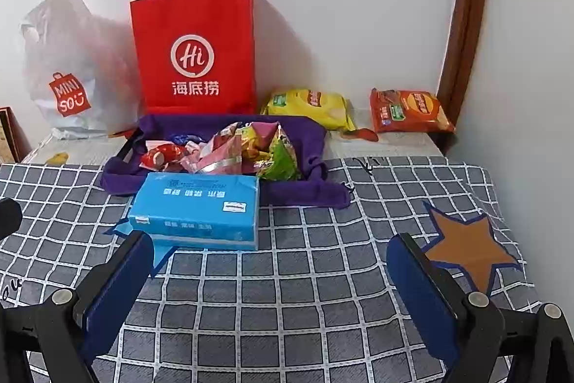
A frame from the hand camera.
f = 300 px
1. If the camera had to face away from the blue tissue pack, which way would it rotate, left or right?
Right
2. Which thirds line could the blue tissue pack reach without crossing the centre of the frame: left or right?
Left
